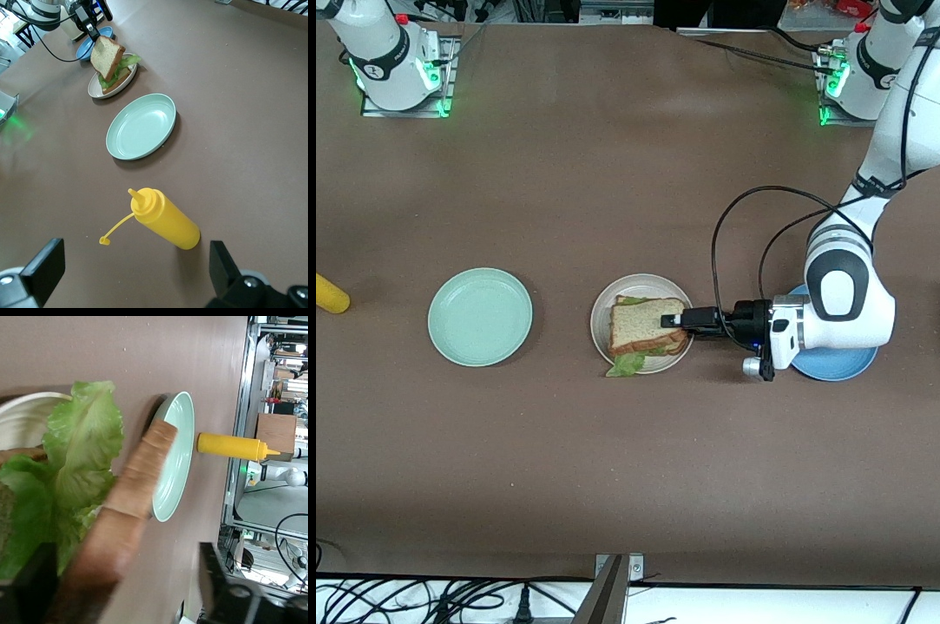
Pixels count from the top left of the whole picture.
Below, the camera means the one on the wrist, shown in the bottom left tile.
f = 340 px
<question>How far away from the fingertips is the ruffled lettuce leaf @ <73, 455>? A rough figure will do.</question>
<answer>3 inches</answer>
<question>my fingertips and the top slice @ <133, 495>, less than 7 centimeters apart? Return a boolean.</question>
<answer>True</answer>
